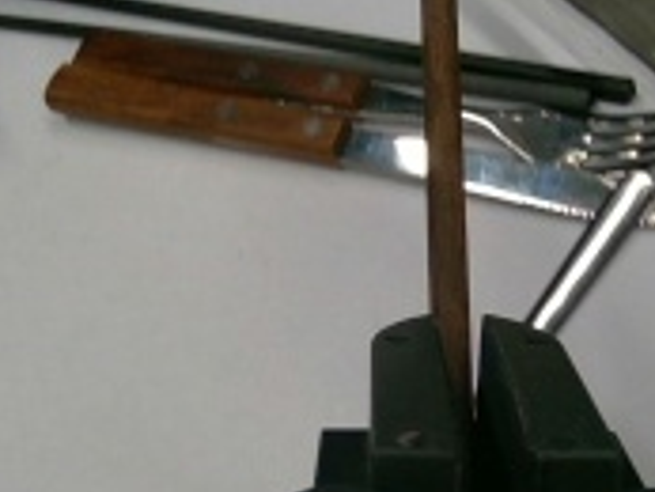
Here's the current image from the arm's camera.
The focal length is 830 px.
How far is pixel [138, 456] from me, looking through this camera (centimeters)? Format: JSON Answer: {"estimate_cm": 19.8}
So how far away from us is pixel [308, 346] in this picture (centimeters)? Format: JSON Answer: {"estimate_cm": 20.8}
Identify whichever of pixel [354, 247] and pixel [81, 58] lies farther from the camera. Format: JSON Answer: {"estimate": "pixel [81, 58]"}
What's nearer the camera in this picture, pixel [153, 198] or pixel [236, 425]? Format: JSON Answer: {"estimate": "pixel [236, 425]"}
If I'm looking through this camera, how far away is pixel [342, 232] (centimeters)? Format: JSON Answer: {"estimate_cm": 22.8}
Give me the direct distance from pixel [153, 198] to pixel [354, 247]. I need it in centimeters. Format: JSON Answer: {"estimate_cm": 6.4}
